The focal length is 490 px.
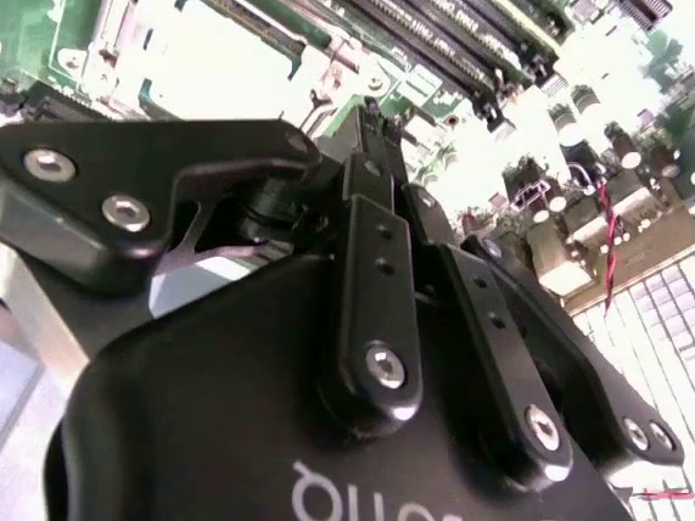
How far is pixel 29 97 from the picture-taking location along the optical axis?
0.552 feet

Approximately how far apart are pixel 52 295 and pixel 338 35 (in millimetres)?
122

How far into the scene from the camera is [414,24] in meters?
0.15

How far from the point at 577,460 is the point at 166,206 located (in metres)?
0.09

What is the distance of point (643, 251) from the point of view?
185mm

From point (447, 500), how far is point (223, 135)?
8.2 centimetres

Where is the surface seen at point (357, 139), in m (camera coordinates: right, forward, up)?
(0.003, 0.142, 0.036)

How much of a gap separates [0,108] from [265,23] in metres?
0.10

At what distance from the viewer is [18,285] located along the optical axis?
7.4cm

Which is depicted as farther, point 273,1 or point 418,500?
point 273,1

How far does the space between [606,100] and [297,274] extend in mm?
141

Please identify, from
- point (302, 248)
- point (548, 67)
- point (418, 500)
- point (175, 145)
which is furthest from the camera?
point (548, 67)

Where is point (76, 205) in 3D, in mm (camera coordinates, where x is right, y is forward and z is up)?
(-41, 70, 8)

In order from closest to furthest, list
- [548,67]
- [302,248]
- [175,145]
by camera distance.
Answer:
[175,145], [302,248], [548,67]

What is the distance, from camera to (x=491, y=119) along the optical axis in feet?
0.53

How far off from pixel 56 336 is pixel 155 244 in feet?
0.07

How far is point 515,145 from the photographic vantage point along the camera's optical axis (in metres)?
0.18

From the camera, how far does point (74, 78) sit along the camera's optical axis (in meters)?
0.17

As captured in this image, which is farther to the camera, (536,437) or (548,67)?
(548,67)

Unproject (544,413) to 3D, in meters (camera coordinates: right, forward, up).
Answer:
(0.032, 0.080, -0.025)

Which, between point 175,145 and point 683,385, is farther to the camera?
point 683,385

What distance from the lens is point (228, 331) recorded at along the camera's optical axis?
0.232 ft

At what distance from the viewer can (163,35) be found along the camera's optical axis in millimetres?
152
